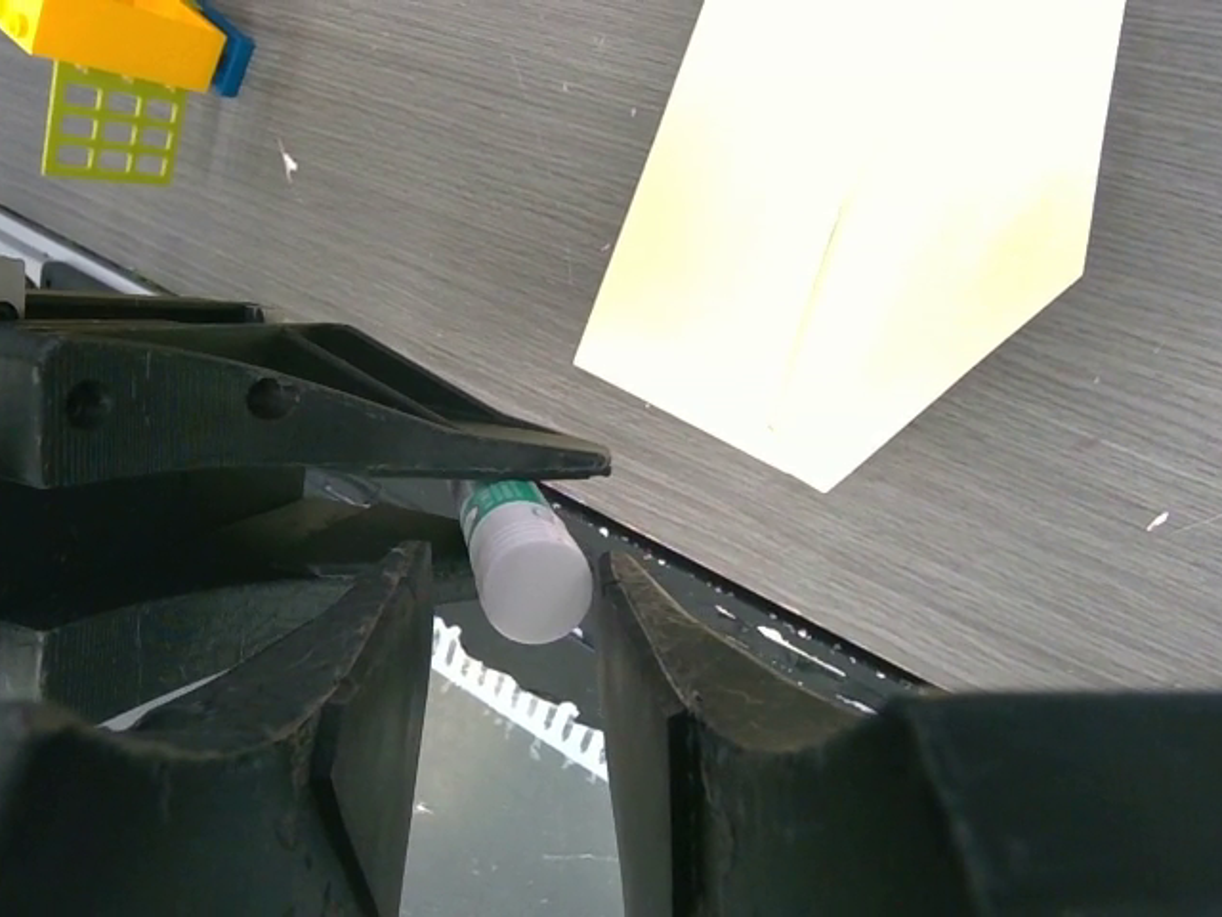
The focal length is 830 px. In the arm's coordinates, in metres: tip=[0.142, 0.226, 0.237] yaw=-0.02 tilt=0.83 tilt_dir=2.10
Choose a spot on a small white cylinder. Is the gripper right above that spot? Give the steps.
Small white cylinder: pixel (533, 572)
Going straight down, the gripper lands at: (510, 568)
Gap right in the image ≈ 0.007 m
Gap up in the image ≈ 0.001 m
Image right, in the arm's axes = (cos(yaw), sin(yaw)) = (cos(-0.02), sin(-0.02)) = (1.000, -0.020)
Image up, in the arm's axes = (-sin(yaw), cos(yaw)) = (0.020, 1.000)
Move = gap right × image right + gap up × image up = 0.007 × (1.000, -0.020) + 0.001 × (0.020, 1.000) = (0.007, 0.001) m
Goal = tip + move = (0.142, 0.226) + (0.007, 0.001) = (0.149, 0.227) m
Length of the move = √(0.007² + 0.001²) = 0.007 m
Lined up (within 0.02 m)? 0.007 < 0.02, so yes
